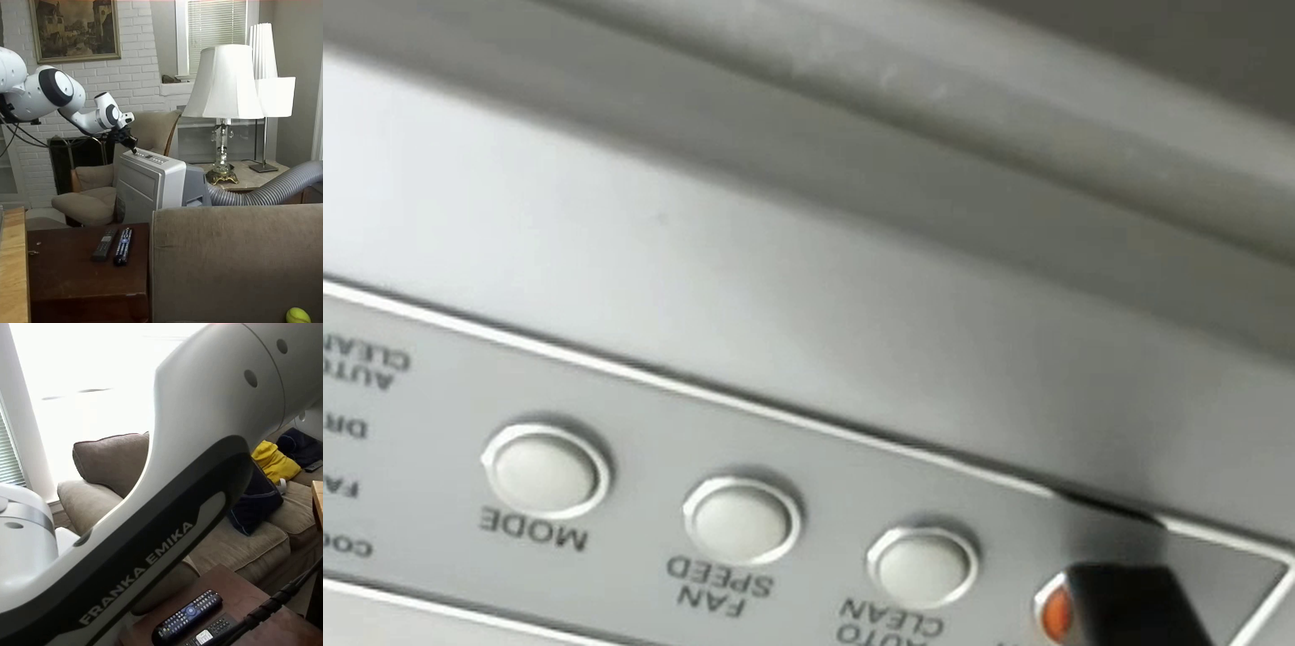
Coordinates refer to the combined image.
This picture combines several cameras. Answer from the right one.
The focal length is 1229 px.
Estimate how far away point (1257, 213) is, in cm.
15.3
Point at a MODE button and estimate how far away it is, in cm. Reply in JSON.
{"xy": [547, 473], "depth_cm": 15.4}
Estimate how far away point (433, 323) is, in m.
0.142
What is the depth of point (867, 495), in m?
0.160
